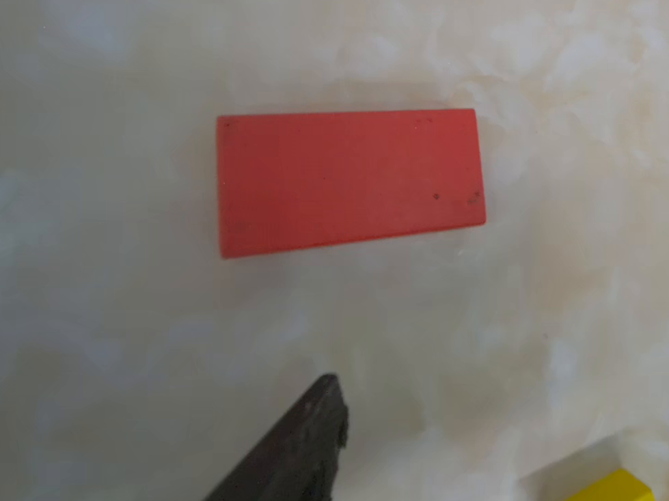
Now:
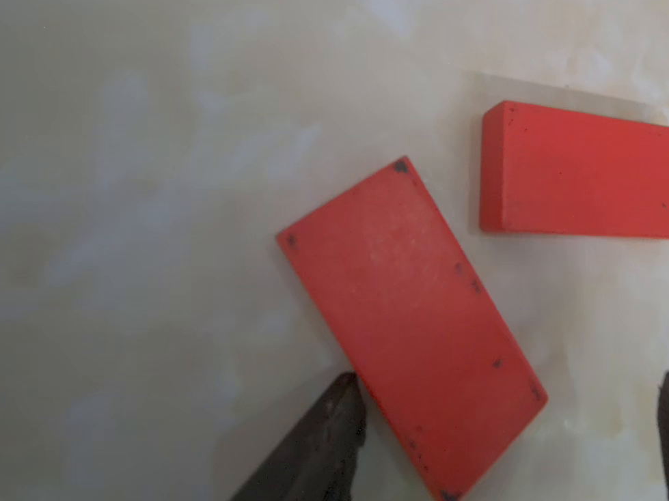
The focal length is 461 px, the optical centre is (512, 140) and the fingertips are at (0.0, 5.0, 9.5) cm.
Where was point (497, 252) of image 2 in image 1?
[258, 270]
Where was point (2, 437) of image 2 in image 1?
out of view
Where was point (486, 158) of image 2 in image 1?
[219, 178]
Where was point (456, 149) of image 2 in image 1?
[196, 170]
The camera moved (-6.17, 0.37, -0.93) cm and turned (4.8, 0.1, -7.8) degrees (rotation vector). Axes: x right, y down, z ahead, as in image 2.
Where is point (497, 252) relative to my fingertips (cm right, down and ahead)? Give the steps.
Same point in image 1: (258, 270)
Lens distortion: small
Without the rotation = (258, 270) rotated by (-4.8, -0.1, 7.8) degrees = (232, 276)
Parallax in x = 232 − 497 = -265 px
Pixels from centre = 232 − 512 = -280 px
Depth = (focal length × move right − pixels from centre × move ahead) ÷ parallax = (461 × (-6.17) − (-280) × (-0.93)) ÷ (-265) = (-2844.37 − 260.4) ÷ (-265) = -3104.77 ÷ (-265) = 11.7 cm
Right of the camera = (x − centre x) × depth ÷ focal length = (497 − 512) × 11.7 ÷ 461 = -0.4 cm
Down from the camera = (y − centre y) × depth ÷ focal length = (252 − 140) × 11.7 ÷ 461 = 2.8 cm
Offset = (right, down, depth) − fingertips = (-0.4, 2.8, 11.7) − (0.0, 5.0, 9.5) = (-0.4, -2.2, 2.2) cm
Would the fingertips close on that exact spot? no
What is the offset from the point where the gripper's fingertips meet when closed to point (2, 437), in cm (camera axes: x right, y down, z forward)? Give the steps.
Same point in image 1: out of view, so can't triangulate
Depth by eye ≈ 7.6 cm
Right of the camera ≈ -8.4 cm
Down from the camera ≈ 4.6 cm
Offset = (right, down, depth) − fingertips = (-8.4, 4.6, 7.6) − (0.0, 5.0, 9.5) = (-8.4, -0.4, -1.9) cm
Would the fingertips close on that exact spot? no
